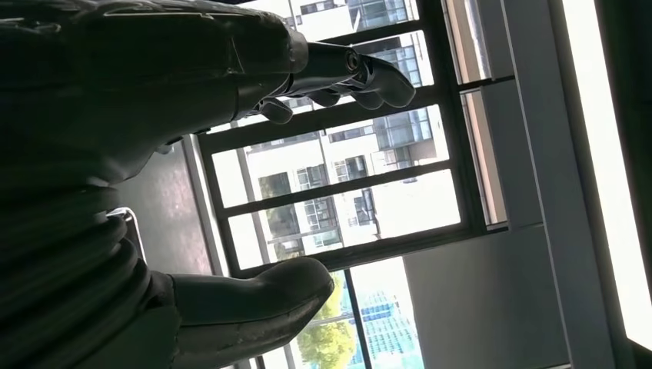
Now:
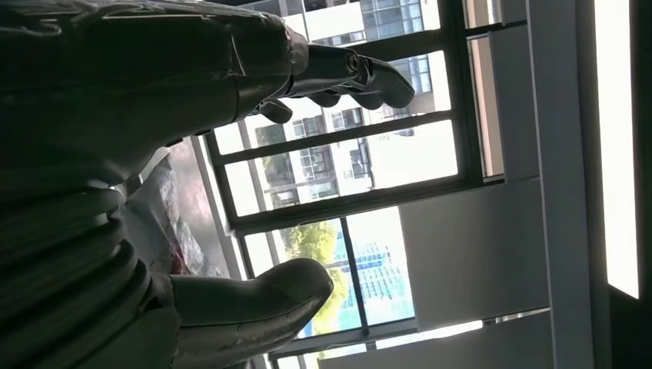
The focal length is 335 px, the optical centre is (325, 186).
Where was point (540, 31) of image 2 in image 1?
[530, 85]
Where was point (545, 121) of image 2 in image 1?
[543, 168]
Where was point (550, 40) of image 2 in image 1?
[539, 92]
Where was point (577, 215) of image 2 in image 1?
[586, 261]
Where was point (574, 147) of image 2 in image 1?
[575, 192]
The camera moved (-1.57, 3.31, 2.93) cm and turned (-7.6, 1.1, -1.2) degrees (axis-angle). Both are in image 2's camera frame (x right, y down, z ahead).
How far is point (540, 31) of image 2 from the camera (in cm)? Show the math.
Match in image 1: (530, 85)
Lens distortion: small
Corrected for the turn = (530, 85) rotated by (7.6, -1.1, 1.2) degrees = (534, 40)
Parallax in y = 40 - 31 = 9 px, too small to triangulate
Estimated depth: about 158.0 cm
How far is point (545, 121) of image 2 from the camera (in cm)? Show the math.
Match in image 1: (543, 168)
Lens distortion: small
Corrected for the turn = (543, 168) rotated by (7.6, -1.1, 1.2) degrees = (538, 128)
Parallax in x = 538 - 545 = -7 px, too small to triangulate
Estimated depth: about 161.3 cm
